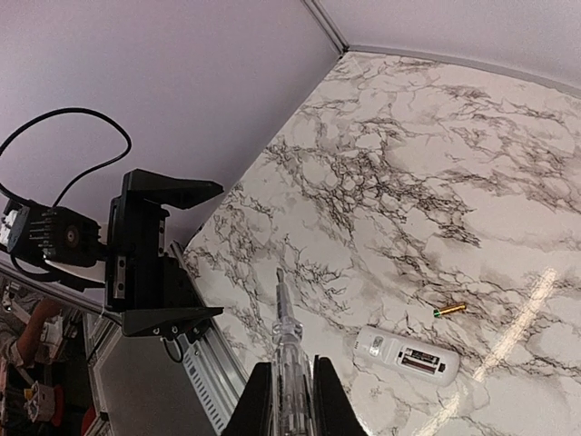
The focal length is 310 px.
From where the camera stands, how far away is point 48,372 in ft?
6.49

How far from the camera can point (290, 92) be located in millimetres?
811

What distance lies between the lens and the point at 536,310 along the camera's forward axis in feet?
0.91

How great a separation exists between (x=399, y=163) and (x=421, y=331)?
0.28m

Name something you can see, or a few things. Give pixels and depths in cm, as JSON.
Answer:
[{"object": "dark battery", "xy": [419, 357], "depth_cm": 32.8}]

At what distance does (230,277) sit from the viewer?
62.1cm

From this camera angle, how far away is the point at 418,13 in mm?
508

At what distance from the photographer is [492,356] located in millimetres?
288

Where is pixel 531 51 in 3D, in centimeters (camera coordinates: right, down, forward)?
(43.0, -28.5, 37.0)

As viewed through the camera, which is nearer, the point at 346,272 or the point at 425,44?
the point at 346,272

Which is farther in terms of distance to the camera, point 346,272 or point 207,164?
point 207,164

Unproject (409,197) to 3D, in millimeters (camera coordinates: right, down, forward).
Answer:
(198, -28, 461)

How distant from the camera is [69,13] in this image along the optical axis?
0.45 meters

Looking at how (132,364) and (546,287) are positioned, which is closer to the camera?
(546,287)

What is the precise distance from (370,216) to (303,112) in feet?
1.21

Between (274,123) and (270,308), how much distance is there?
509mm

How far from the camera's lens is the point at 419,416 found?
30.4 centimetres

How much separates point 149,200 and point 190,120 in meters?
0.50
